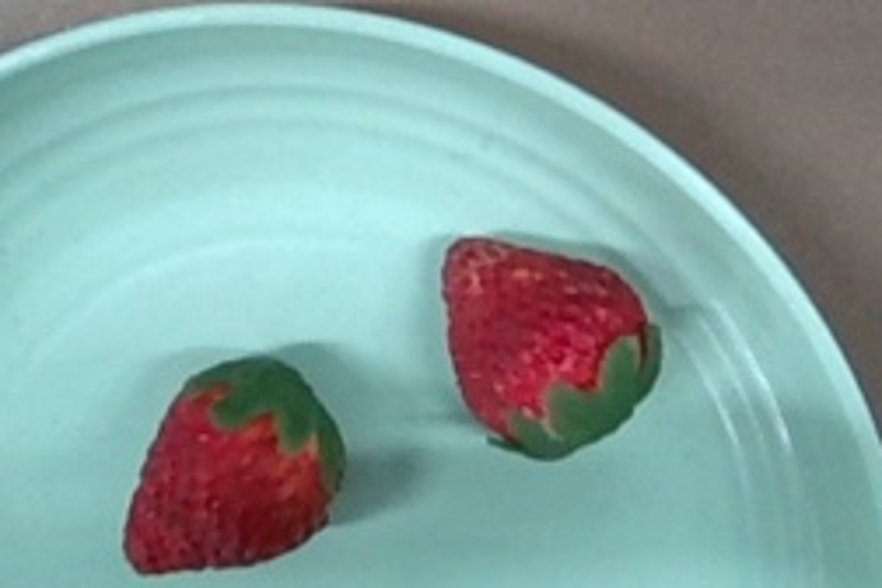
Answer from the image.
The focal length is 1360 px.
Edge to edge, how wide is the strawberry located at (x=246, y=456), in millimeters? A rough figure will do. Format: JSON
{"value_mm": 29}
